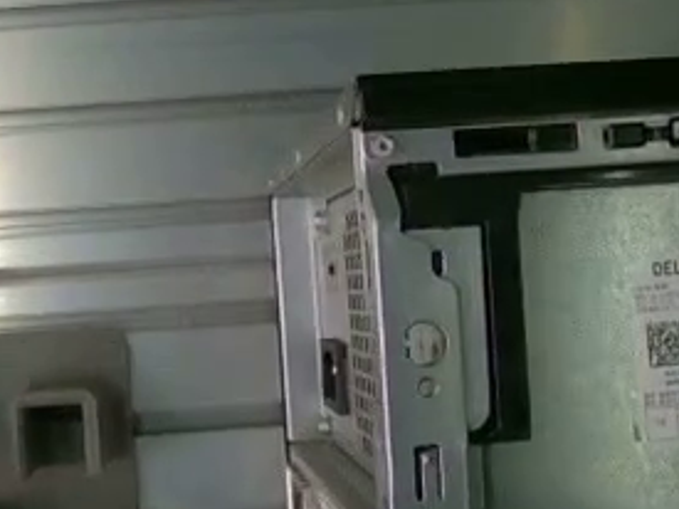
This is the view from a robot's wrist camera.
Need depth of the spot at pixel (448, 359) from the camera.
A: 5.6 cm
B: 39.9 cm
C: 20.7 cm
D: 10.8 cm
C
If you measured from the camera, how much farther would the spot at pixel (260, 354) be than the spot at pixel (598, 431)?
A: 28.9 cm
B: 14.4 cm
B
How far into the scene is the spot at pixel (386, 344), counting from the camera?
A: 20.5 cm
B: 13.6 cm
A
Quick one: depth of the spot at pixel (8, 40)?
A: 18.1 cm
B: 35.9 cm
B
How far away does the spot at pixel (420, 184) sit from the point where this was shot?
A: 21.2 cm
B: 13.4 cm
A
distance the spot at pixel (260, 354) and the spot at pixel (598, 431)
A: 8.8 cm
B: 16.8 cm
B
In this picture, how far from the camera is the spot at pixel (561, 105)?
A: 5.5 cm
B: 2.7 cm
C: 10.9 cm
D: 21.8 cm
D
